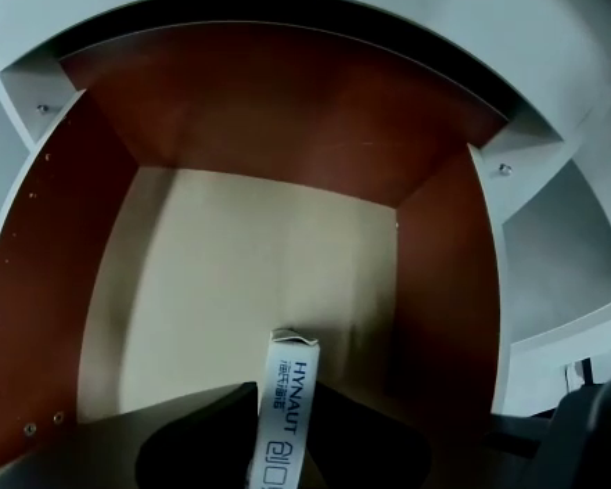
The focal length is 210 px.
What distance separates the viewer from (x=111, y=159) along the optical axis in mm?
139

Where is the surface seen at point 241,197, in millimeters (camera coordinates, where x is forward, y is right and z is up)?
(183, -56, 44)

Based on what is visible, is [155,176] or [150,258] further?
[155,176]

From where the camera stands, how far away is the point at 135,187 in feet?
0.560

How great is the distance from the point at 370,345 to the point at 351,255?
0.261 feet

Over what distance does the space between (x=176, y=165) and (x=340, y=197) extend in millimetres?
164

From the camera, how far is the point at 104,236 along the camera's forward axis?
0.467ft

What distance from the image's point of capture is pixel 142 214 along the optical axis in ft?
0.529

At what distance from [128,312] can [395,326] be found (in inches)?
9.23

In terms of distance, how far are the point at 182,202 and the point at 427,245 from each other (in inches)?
8.28

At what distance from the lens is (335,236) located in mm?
188

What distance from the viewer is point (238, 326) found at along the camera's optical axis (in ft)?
0.476

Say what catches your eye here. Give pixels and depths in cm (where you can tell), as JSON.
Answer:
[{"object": "open desk drawer", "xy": [29, 279]}, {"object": "small plaster box", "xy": [280, 445], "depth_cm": 6.4}]

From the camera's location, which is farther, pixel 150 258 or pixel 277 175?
pixel 277 175

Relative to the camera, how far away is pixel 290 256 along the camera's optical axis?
0.560 ft

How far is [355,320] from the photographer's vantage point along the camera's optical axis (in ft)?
0.543

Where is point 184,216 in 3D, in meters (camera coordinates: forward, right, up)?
(0.166, -0.104, 0.028)

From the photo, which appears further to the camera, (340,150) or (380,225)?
(380,225)
